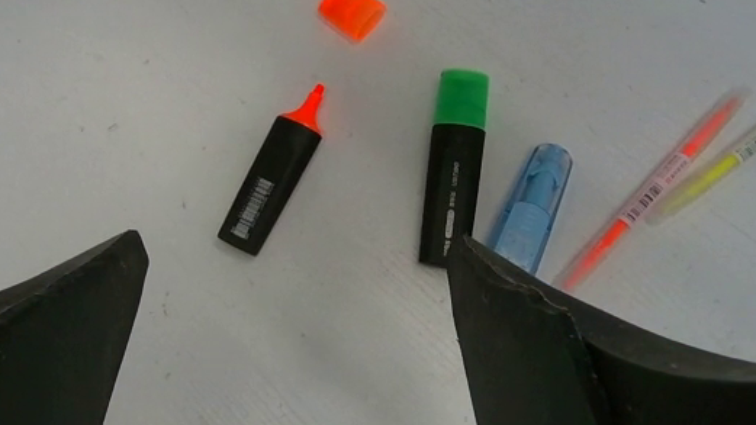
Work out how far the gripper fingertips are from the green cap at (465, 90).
Close to 184 mm.
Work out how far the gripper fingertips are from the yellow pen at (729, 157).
Close to 258 mm.
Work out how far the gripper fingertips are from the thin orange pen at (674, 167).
Close to 232 mm.
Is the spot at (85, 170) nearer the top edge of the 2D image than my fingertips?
Yes.
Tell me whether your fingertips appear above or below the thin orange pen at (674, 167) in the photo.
The fingertips appear below the thin orange pen at (674, 167) in the photo.
